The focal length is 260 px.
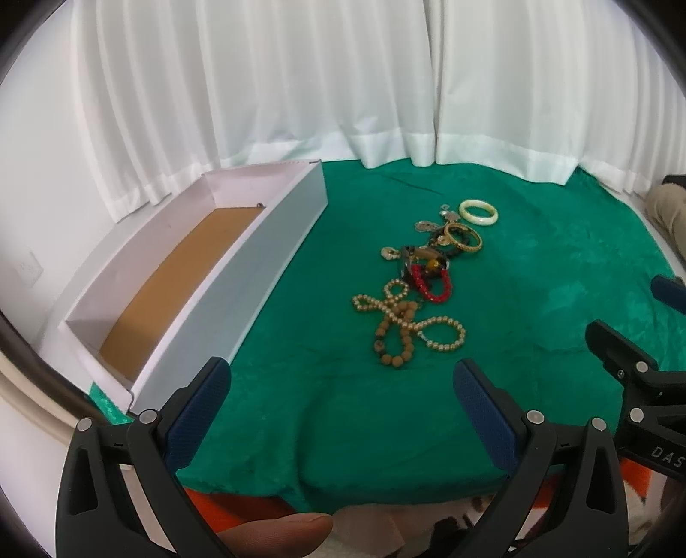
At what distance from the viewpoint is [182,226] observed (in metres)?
0.475

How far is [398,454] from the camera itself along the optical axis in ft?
0.626

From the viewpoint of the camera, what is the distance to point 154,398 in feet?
0.577

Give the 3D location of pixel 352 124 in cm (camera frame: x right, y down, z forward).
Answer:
(3.1, -39.4, 55.9)

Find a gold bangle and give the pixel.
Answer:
[463,237]

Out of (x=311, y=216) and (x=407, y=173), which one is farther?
(x=407, y=173)

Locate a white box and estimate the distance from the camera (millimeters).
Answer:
(274, 253), 349 millimeters

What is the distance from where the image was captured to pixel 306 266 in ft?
1.250

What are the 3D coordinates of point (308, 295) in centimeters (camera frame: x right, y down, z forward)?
(-4.1, 1.2, 34.0)

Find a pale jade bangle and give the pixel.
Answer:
(478, 212)

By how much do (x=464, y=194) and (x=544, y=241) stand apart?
19.6 cm

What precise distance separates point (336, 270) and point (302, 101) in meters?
0.487

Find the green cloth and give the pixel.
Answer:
(535, 309)

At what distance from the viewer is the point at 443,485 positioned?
0.164m

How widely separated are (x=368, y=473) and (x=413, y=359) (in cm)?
12.3

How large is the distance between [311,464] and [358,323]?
0.162m

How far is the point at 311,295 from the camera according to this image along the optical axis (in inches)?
13.41

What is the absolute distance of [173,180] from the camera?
694 mm

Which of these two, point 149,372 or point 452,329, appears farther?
point 452,329

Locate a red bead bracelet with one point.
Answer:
(431,283)

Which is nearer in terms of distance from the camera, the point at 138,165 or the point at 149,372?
the point at 149,372

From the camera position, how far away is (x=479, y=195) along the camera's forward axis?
466 mm

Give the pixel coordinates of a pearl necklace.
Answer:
(441,335)
